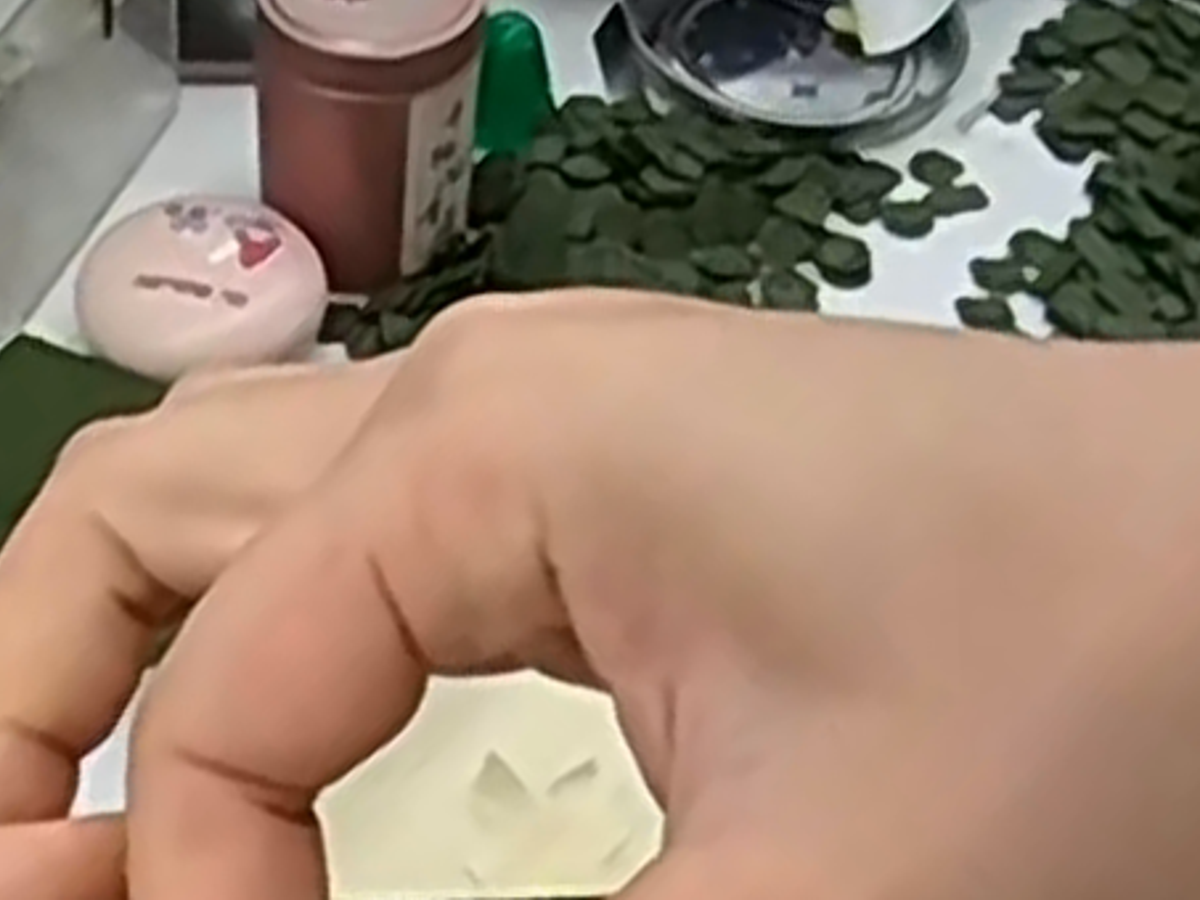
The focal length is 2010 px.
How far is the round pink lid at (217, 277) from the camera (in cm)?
40.3
